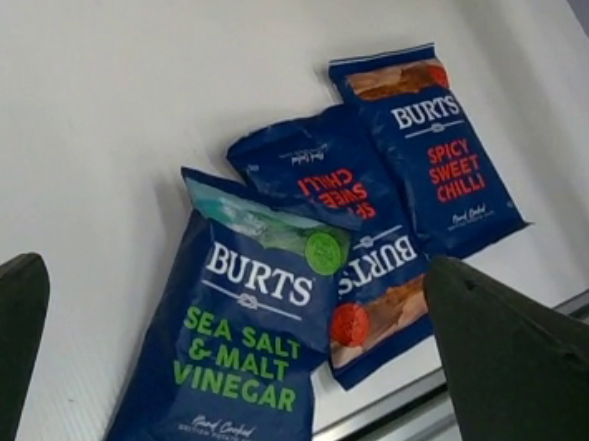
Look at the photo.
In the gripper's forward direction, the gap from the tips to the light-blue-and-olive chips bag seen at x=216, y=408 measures 0.066 metres.
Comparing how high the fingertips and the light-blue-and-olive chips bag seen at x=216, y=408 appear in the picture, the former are higher.
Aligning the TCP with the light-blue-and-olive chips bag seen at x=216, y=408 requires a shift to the left.
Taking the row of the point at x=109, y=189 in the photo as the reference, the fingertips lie below it.
